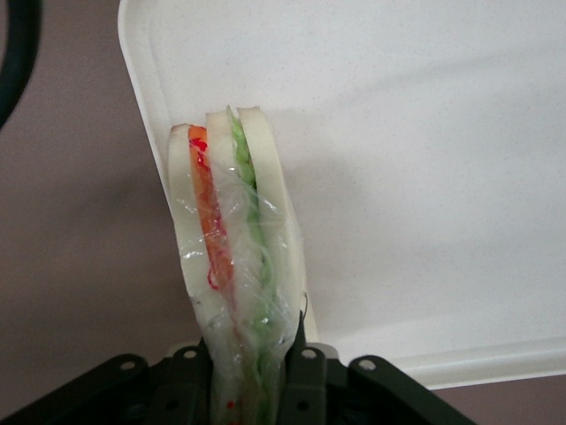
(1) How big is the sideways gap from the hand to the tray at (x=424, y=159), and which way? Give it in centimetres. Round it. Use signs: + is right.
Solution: 9
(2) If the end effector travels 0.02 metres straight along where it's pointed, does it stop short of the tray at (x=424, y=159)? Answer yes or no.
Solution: yes
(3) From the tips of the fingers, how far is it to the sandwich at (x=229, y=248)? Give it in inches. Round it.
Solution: 2
